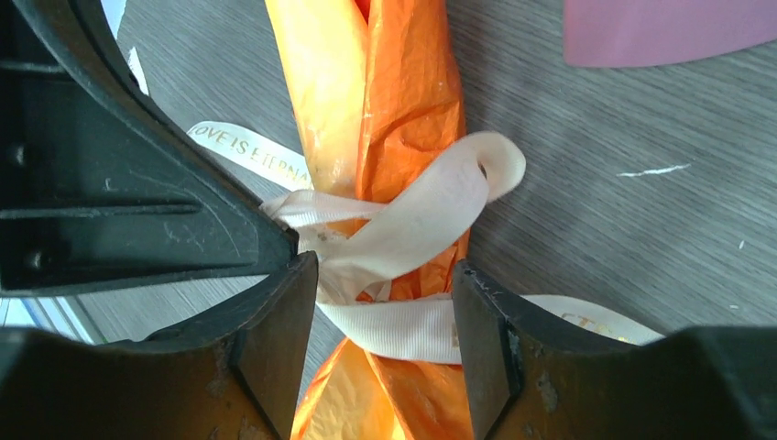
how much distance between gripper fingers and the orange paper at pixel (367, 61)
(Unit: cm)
7.6 centimetres
